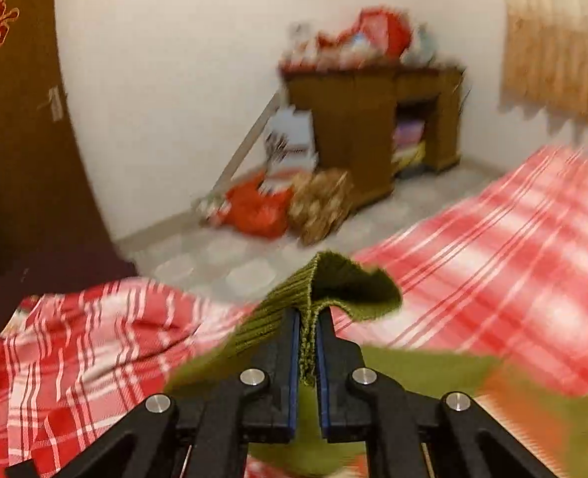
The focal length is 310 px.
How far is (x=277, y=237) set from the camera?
4.906 feet

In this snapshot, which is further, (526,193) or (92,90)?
(92,90)

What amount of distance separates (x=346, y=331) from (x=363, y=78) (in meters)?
1.290

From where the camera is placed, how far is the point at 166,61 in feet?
3.979

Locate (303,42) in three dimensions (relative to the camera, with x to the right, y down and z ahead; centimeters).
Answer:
(4.3, -104.3, 137.9)

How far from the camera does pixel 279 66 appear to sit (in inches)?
60.55

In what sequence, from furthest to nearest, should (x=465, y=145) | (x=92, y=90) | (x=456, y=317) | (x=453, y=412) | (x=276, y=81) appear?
(x=465, y=145) > (x=276, y=81) > (x=92, y=90) > (x=456, y=317) > (x=453, y=412)

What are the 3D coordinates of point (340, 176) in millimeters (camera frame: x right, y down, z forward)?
(220, -293, 1413)

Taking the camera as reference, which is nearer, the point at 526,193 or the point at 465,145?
the point at 526,193

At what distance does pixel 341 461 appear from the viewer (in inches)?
6.99

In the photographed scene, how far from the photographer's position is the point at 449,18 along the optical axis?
150.2 cm

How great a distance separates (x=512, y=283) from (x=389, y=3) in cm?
226.1

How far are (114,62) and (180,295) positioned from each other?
1309mm

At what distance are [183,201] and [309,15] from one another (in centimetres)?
133.0

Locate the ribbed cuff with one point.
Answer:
[339, 287]

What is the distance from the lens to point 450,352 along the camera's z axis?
10.07 inches

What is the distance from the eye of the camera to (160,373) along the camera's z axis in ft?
0.918

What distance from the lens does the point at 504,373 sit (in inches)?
8.49
